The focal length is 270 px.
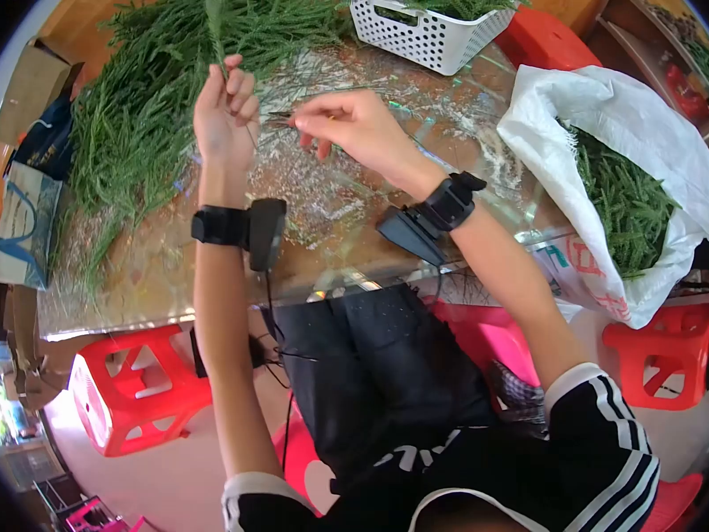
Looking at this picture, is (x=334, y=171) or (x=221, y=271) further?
(x=334, y=171)

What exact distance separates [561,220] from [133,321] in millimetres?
641

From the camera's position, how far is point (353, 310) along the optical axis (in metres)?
0.40

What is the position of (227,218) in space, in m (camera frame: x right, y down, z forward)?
(-0.118, -0.044, 0.230)

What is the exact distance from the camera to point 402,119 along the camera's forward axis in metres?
0.31

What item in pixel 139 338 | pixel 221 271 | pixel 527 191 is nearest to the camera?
pixel 221 271

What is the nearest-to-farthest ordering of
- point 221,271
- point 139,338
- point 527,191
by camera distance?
1. point 221,271
2. point 527,191
3. point 139,338

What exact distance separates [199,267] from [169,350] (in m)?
0.71

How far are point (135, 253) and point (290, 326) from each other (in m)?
0.29

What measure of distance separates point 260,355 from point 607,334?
1.25 m

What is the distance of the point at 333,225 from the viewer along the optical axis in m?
0.30

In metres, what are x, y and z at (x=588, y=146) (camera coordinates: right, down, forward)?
(0.458, -0.235, 0.344)

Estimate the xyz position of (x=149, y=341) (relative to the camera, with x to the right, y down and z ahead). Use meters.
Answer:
(-0.731, 0.268, 0.733)

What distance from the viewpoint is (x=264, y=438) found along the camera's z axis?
212mm

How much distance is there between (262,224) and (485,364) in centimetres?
45.0

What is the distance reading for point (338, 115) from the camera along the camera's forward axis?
0.22 metres

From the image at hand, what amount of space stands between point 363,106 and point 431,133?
0.15 m

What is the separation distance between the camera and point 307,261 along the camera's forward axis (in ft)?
0.98

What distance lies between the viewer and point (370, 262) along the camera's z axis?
29.3 centimetres

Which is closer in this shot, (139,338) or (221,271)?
(221,271)

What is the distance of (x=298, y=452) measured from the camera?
1.398 ft

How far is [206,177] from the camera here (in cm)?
21.3

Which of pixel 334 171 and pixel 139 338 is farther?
pixel 139 338
